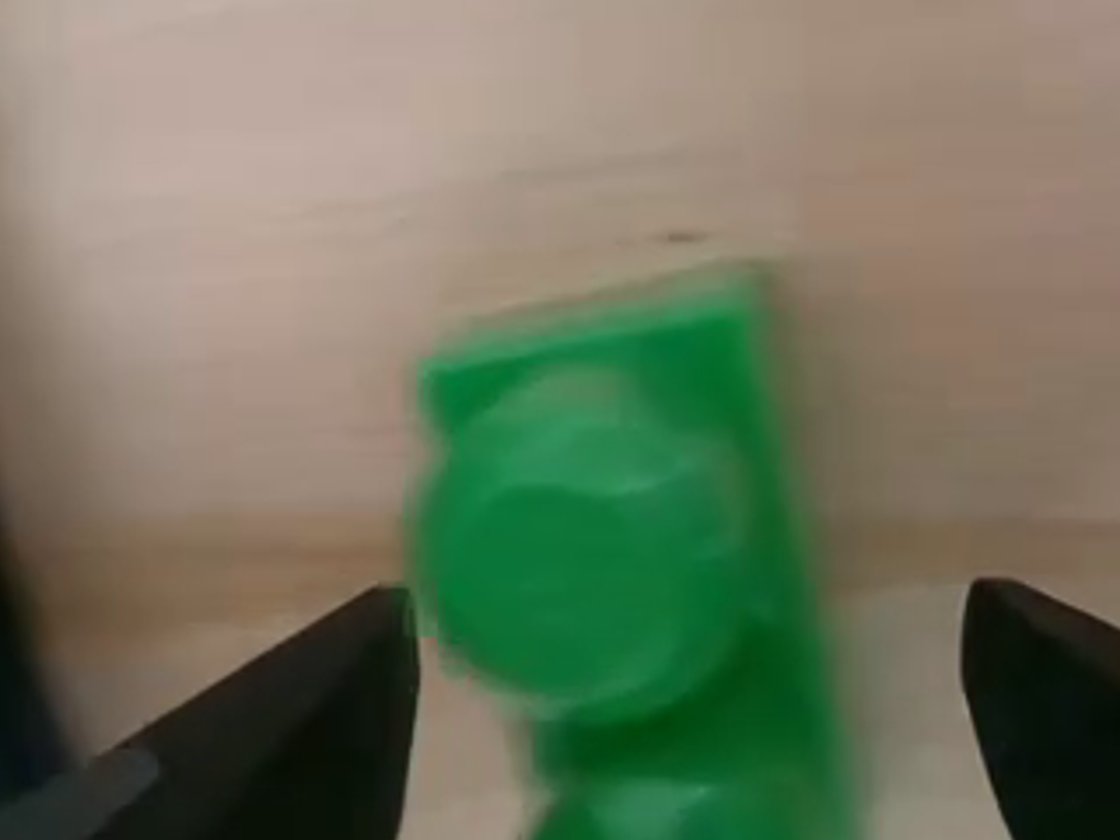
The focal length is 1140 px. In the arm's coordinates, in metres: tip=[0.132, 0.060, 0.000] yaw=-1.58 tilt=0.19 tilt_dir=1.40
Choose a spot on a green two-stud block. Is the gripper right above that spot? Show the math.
Green two-stud block: at (631, 691)
Spot straight below the gripper: (691, 635)
Gap right in the image ≈ -0.002 m
Gap up in the image ≈ 0.006 m (as if seen from straight overhead; perspective puts the point's pixel below the landing spot)
Image right, in the arm's axes = (cos(yaw), sin(yaw)) = (cos(-1.58), sin(-1.58)) = (-0.009, -1.000)
Image up, in the arm's axes = (-sin(yaw), cos(yaw)) = (1.000, -0.009)
Move = gap right × image right + gap up × image up = -0.002 × (-0.009, -1.000) + 0.006 × (1.000, -0.009) = (0.006, 0.002) m
Goal = tip + move = (0.132, 0.060) + (0.006, 0.002) = (0.138, 0.062) m
Length of the move = √(0.006² + 0.002²) = 0.006 m
Lined up (within 0.02 m)? 0.006 < 0.02, so yes
